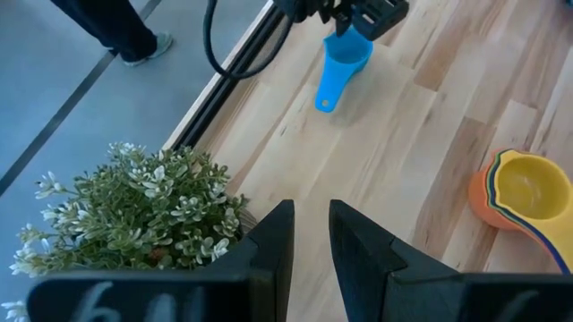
* **viewer distance to the point at (307, 86):** 44.3 cm
* **depth at the point at (379, 217):** 37.0 cm
* **depth of the point at (348, 233):** 8.0 cm
* **closest to lens, the point at (42, 21) or the point at (343, 152):** the point at (343, 152)
* **the point at (396, 292) z-depth:** 5.5 cm
* **camera-to-point at (506, 162) distance:** 31.1 cm
